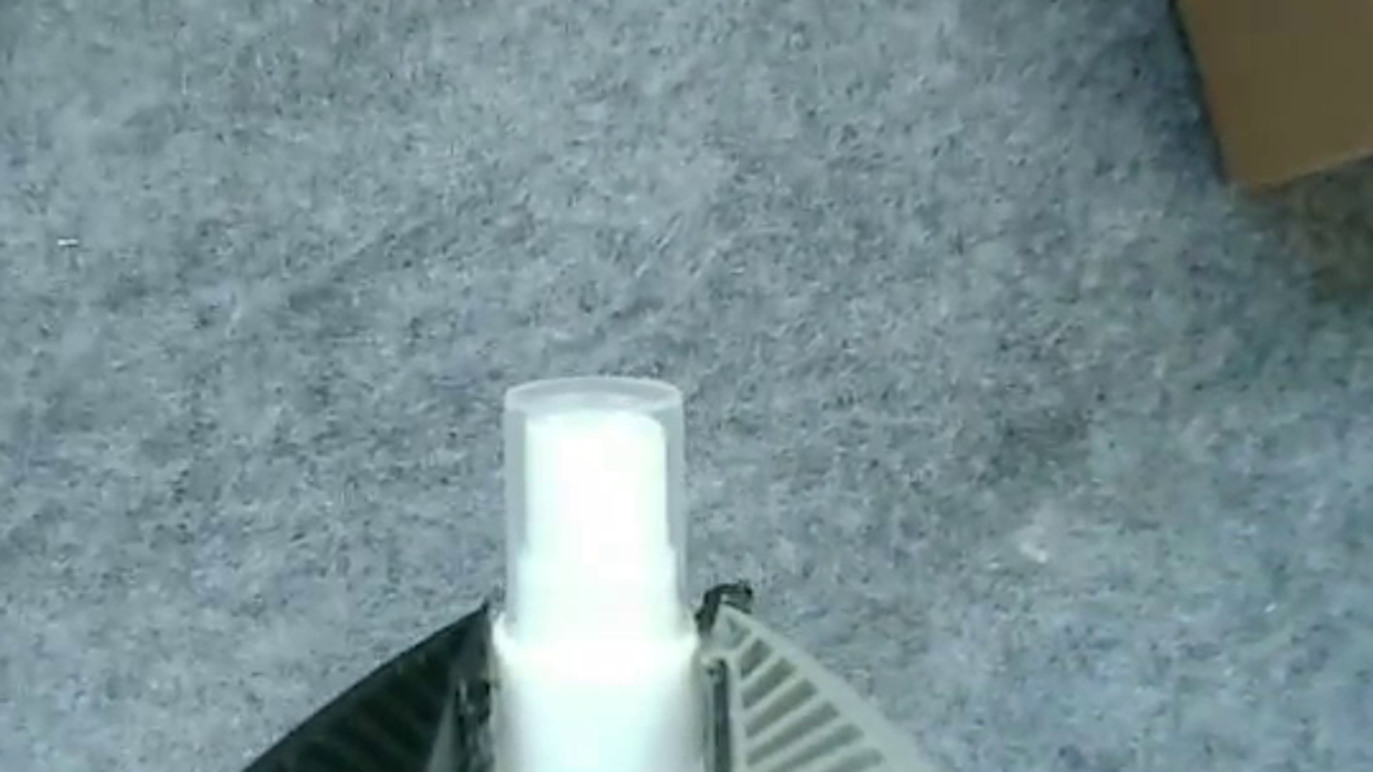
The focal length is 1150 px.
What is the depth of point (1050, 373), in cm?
16.0
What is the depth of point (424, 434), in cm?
17.0
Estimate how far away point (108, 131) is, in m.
0.169
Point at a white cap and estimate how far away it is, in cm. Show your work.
Location: (599, 704)
Opposite edges: (508, 601), (686, 601)
Span in pixels = 686 - 508 = 178 px
Real span ≈ 1.9 cm
Distance = focal length × real span / span in pixels = 1150 × 1.9 / 178 = 12.3 cm
